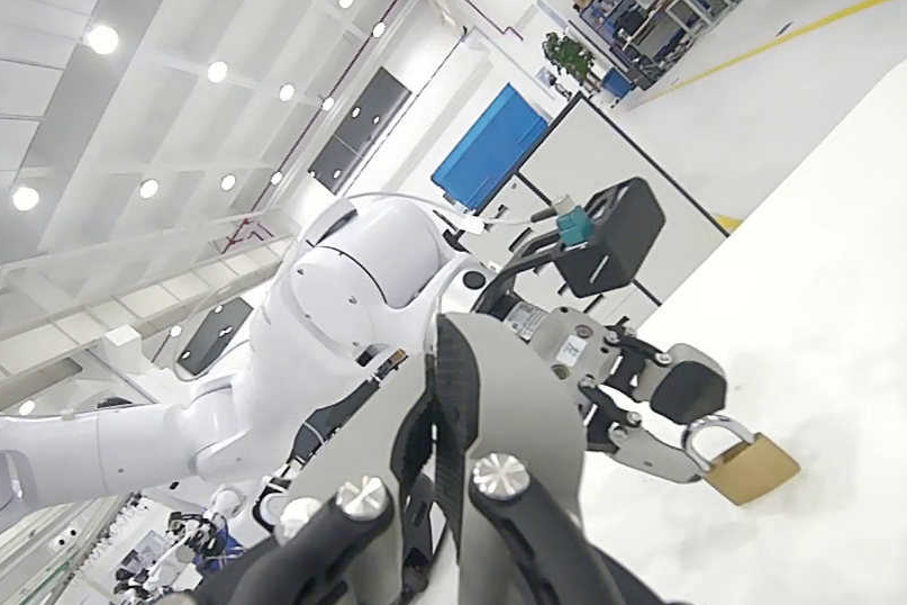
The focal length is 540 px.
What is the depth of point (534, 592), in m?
0.08
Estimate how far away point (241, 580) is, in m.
0.08
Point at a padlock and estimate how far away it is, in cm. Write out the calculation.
Position in the image: (743, 473)
Endpoints: (713, 486), (754, 434)
Apparent size = √((754 − 713)² + (486 − 434)²) = 66 px
Actual size ≈ 3.9 cm
Distance = focal length × actual size ÷ apparent size = 540 × 3.9 ÷ 66 = 31.9 cm
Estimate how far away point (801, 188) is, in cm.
50.2
